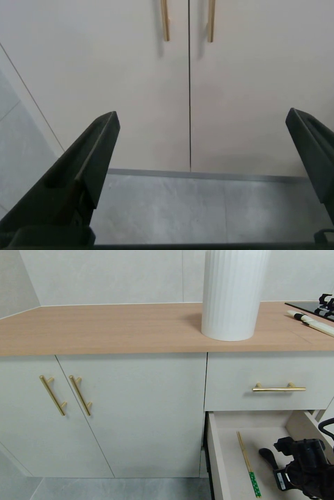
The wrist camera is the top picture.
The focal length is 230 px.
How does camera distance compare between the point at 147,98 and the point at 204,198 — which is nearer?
the point at 147,98

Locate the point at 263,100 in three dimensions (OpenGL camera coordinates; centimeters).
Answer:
(24.5, 6.1, -55.1)

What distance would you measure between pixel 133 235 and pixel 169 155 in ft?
1.007

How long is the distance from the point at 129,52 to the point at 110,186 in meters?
0.607

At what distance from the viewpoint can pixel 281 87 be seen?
51.7cm

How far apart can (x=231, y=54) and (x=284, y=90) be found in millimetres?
162

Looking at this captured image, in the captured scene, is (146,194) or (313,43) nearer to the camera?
(313,43)

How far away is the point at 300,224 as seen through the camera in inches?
29.16

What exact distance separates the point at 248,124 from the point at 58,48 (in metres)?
0.504

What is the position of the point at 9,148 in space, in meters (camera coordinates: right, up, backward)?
(-0.407, -0.061, -0.620)

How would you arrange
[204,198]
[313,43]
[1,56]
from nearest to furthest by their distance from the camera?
1. [313,43]
2. [1,56]
3. [204,198]

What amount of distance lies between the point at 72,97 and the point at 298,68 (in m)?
0.558

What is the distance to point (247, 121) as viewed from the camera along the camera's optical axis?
23.82 inches

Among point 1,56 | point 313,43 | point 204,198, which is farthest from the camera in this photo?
point 204,198

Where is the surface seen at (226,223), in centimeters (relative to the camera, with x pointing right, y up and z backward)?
(21.0, -34.9, -77.5)

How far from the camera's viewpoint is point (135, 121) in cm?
65.5

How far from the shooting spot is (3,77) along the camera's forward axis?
59.1cm

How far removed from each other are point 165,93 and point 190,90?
0.208 ft

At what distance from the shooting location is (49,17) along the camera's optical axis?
474 mm

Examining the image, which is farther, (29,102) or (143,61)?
(29,102)

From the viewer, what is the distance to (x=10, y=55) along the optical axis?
55.0cm

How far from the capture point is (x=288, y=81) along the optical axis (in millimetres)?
503

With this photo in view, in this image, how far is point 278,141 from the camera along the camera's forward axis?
25.47 inches
